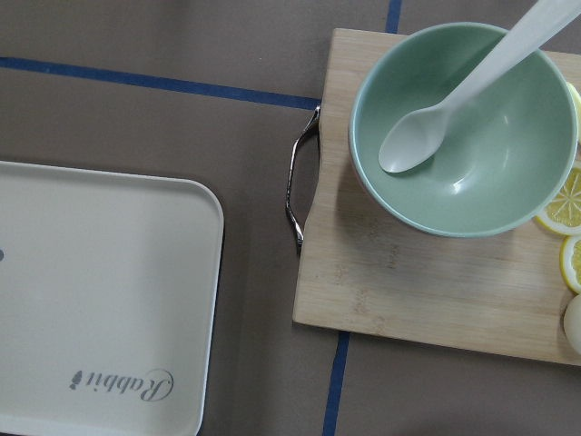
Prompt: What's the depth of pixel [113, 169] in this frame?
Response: 35.7 centimetres.

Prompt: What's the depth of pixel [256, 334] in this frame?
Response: 34.3 centimetres.

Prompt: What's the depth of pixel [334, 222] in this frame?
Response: 33.5 centimetres.

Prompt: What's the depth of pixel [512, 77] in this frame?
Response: 28.2 centimetres.

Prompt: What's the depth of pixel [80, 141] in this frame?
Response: 35.9 centimetres.

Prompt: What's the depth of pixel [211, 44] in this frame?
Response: 35.7 centimetres.

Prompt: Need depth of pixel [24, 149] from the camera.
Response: 36.3 centimetres.

